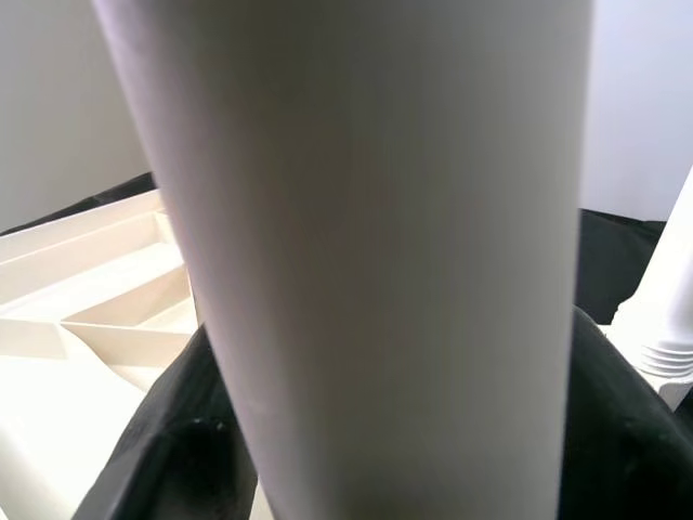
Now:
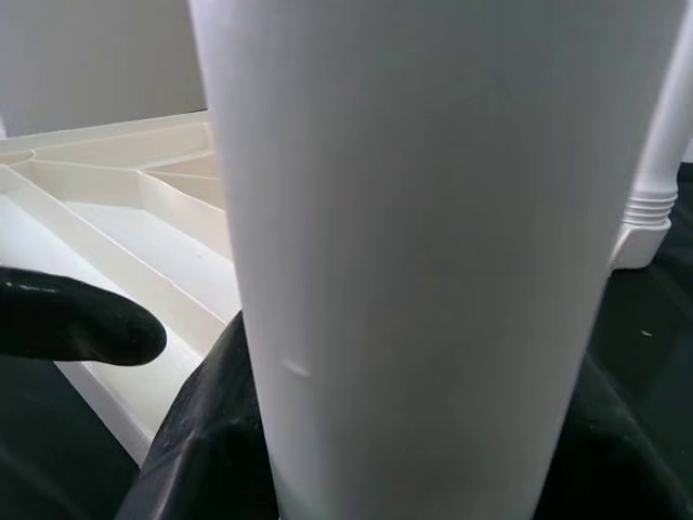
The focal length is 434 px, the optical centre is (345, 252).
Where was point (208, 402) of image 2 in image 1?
on the gripper
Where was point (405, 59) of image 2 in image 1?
out of view
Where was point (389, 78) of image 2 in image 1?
out of view
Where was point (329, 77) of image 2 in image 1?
out of view
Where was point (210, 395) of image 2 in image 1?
on the gripper
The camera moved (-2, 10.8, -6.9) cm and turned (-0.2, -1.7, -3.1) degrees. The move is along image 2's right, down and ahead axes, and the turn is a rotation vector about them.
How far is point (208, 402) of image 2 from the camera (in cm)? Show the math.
In image 1: it moves with the camera, so can't triangulate
Depth by eye ≈ 5.8 cm
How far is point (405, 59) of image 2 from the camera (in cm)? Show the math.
In image 1: out of view, so can't triangulate
Depth by eye ≈ 4.3 cm
